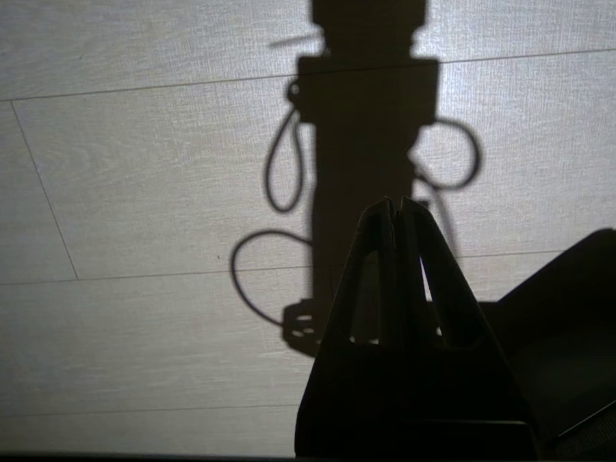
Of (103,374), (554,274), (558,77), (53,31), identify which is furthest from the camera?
(103,374)

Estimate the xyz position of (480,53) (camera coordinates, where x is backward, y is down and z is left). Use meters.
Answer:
(-0.381, -0.158, -0.153)

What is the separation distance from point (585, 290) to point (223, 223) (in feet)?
1.298

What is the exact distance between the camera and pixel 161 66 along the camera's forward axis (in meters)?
0.422

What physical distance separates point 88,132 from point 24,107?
0.205 ft

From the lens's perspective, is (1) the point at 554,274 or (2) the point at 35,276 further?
(2) the point at 35,276

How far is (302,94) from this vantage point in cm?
41.6

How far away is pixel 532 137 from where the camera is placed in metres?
0.402

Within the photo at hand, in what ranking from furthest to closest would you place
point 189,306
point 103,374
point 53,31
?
1. point 103,374
2. point 189,306
3. point 53,31

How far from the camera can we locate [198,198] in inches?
18.51

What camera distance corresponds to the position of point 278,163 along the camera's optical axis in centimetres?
44.4

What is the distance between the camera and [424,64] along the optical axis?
0.391 m

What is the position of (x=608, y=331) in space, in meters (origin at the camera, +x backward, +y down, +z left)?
(-0.449, 0.109, -0.325)

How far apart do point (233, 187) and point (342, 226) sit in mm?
117

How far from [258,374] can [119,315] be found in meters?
0.177

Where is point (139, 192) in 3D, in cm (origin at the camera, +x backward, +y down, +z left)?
(-47.7, -4.0, 17.1)

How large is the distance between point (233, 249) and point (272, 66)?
0.633 feet

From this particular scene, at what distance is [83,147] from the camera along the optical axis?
18.31 inches

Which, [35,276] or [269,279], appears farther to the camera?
[35,276]

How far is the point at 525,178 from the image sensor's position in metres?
0.418

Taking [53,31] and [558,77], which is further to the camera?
[53,31]

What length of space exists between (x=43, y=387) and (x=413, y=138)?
56.4 centimetres

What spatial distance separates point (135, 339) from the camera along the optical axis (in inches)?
21.94
